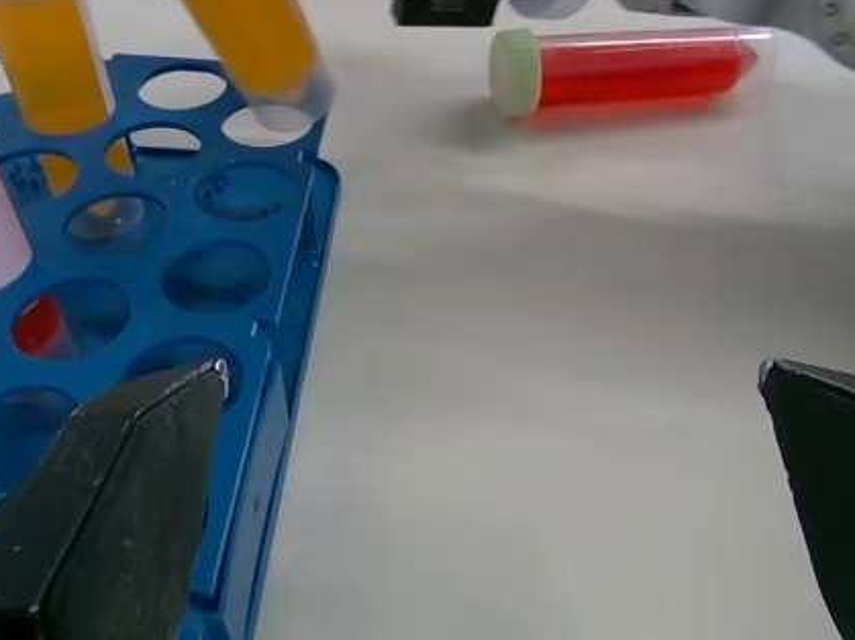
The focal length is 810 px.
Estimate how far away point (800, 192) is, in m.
0.307
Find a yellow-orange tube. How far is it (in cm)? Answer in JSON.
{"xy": [33, 11], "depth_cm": 21.7}
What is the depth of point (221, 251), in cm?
21.6
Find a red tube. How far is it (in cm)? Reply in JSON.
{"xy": [635, 70], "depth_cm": 32.4}
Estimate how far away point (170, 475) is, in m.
0.081
